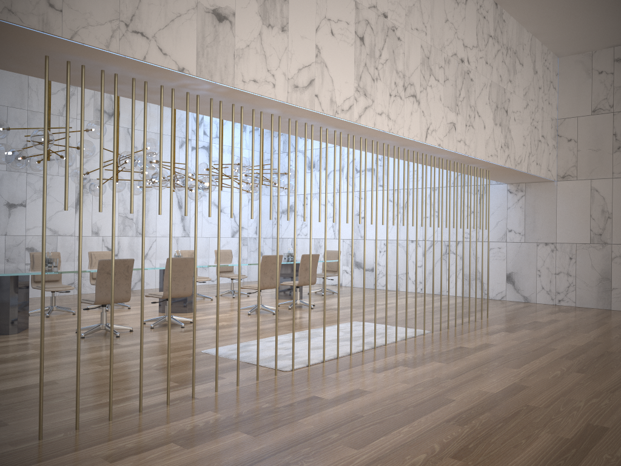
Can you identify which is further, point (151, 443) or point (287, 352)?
point (287, 352)

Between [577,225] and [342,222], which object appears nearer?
[577,225]

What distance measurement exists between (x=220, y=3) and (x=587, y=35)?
811 cm

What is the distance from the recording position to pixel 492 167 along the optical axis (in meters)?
8.87

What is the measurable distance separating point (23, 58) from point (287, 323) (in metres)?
5.40

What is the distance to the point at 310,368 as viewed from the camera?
5.39 m

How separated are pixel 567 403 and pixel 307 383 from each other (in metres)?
2.15

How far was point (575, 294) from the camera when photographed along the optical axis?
10.6m

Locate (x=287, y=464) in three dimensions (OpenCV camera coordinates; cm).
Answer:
(-13, 134, 311)

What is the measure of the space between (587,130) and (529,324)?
4549 millimetres

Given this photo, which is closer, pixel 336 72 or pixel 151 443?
pixel 151 443

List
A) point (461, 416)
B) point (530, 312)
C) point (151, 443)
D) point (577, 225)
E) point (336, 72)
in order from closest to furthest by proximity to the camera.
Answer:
point (151, 443), point (461, 416), point (336, 72), point (530, 312), point (577, 225)

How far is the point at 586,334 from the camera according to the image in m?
7.51

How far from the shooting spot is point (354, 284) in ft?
46.2

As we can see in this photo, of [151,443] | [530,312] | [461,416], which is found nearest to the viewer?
[151,443]

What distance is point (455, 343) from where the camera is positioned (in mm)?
6732

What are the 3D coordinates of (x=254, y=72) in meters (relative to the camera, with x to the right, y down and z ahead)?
(-0.47, -1.33, 4.46)

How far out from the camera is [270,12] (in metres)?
4.59

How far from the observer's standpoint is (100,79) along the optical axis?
4136 millimetres

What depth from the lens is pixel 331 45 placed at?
17.2 ft

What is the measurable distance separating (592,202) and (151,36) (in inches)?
371

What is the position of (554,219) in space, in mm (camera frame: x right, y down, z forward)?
(4939, -264, 10882)

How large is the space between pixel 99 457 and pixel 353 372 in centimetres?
266
